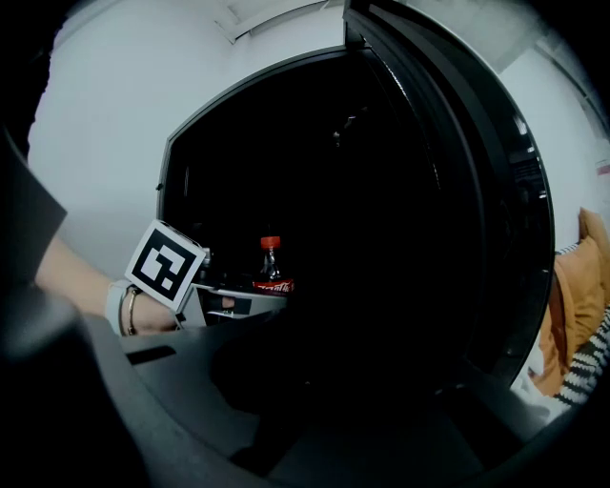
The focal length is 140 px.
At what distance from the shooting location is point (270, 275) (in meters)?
0.193

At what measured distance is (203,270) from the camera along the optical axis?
0.147 meters

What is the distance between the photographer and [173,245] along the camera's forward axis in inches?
4.19

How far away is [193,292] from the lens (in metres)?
0.116

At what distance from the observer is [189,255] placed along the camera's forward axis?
11.4 centimetres

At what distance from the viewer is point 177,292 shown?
0.106 m

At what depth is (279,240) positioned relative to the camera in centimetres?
20.6

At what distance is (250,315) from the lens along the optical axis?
0.150 metres

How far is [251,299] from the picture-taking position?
0.151 m
